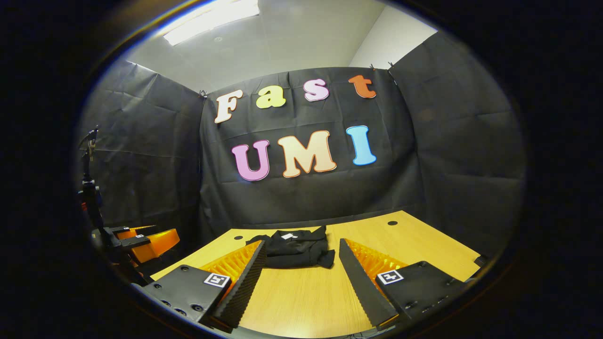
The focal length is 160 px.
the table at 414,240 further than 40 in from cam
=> No.
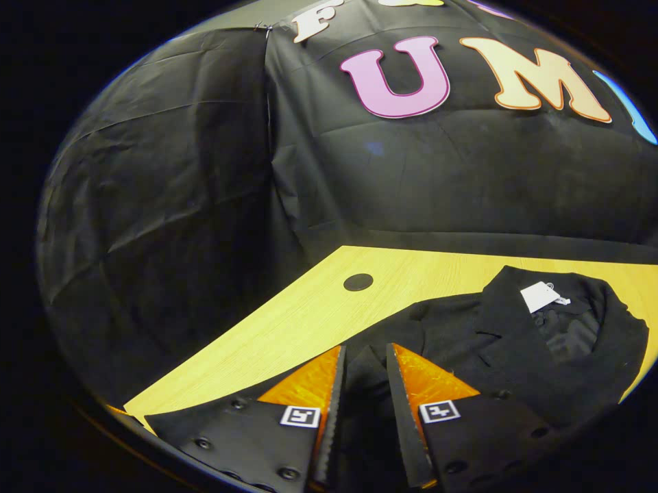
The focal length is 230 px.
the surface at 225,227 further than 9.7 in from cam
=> Yes.
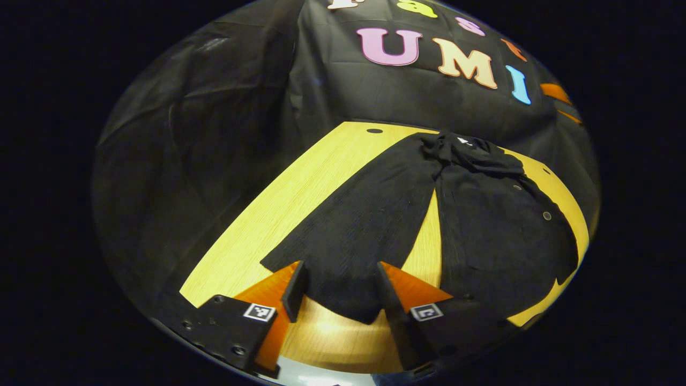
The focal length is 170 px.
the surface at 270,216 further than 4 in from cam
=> Yes.
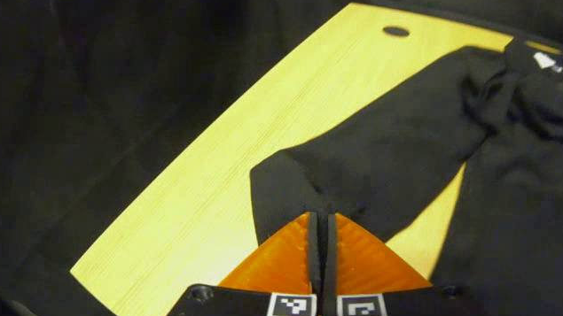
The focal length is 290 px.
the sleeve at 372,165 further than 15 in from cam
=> No.
